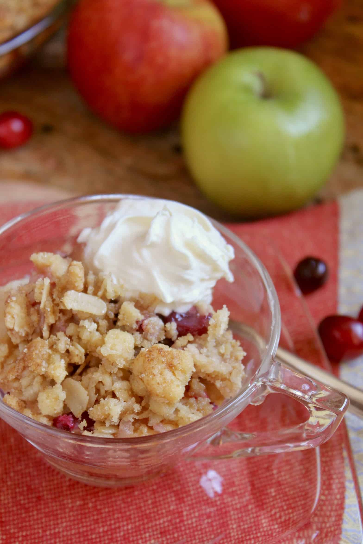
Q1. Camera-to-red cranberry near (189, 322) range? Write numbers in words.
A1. Eleven inches

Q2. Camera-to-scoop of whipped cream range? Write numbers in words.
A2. Eleven inches

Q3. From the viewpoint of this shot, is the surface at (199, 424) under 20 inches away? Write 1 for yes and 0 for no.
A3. 1

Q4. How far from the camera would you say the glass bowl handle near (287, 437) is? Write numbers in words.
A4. Eleven inches

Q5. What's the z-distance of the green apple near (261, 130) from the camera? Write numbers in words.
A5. Fifteen inches

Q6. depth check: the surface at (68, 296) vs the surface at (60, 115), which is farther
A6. The surface at (60, 115)

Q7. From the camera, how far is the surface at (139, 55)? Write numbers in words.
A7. Sixteen inches

